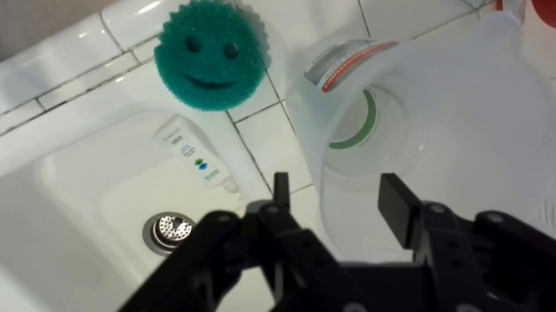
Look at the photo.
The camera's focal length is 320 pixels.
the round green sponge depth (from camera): 0.28 m.
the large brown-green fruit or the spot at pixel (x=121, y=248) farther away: Large brown-green fruit not visible.
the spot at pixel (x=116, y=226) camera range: 0.61 m.
